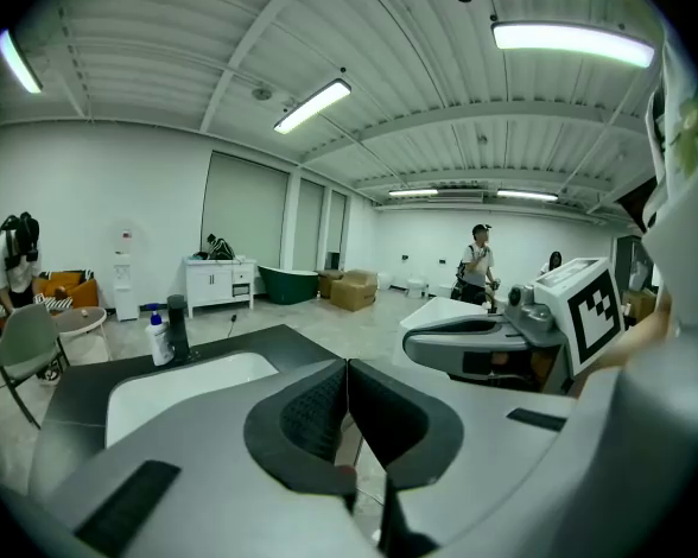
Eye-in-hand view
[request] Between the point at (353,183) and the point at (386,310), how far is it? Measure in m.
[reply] 3.463 meters or so.
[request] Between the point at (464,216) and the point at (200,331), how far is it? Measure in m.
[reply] 6.084 meters or so.
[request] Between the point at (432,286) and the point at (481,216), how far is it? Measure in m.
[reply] 2.377 meters or so.
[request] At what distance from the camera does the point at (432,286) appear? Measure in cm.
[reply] 492.8 centimeters.
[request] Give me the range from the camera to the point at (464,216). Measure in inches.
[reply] 169.5 inches, roughly.
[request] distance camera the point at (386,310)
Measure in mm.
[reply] 3569 millimeters, roughly.
